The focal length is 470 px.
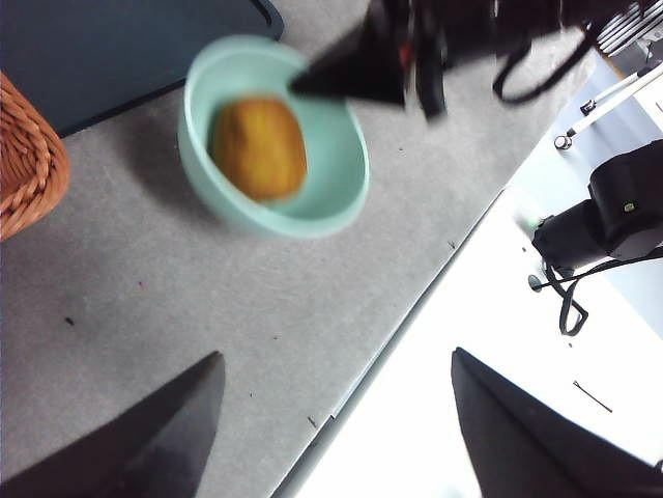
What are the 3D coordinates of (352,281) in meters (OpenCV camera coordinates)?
(0.010, 0.025, 0.372)

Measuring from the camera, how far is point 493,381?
3.97 inches

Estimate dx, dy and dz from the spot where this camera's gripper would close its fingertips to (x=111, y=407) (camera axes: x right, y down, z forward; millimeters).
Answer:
(-125, 56, 135)

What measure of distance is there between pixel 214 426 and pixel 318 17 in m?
0.458

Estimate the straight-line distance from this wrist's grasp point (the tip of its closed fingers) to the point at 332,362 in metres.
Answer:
0.218

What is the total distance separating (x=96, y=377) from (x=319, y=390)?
0.138 m

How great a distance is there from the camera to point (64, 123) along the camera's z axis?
300 mm

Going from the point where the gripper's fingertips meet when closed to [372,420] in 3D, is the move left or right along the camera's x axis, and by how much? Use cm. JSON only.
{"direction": "right", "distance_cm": 2.2}

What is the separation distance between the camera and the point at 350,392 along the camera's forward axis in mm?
337

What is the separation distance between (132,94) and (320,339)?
21.8cm

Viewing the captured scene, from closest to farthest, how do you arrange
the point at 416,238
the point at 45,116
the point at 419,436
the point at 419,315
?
the point at 45,116, the point at 419,436, the point at 419,315, the point at 416,238

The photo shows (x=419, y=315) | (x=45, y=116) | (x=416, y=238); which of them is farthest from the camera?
(x=416, y=238)

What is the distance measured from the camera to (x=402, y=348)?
371mm

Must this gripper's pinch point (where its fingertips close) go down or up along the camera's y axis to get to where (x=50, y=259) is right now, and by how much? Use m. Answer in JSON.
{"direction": "up", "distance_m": 0.024}

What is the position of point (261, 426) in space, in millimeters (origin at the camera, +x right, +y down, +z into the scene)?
(-48, 110, 294)

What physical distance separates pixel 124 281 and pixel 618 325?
20.16 inches

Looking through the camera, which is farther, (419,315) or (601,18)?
(419,315)

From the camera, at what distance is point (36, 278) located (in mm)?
263

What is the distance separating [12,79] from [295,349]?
0.816 ft

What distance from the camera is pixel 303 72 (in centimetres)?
32.0

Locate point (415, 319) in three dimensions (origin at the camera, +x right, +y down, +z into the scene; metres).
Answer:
(0.063, 0.057, 0.389)

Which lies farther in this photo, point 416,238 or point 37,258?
point 416,238

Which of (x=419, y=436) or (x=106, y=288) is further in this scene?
(x=419, y=436)

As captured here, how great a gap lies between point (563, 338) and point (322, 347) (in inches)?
10.73

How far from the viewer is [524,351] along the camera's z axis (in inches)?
17.24

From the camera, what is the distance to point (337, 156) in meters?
0.348

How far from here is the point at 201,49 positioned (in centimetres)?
38.0
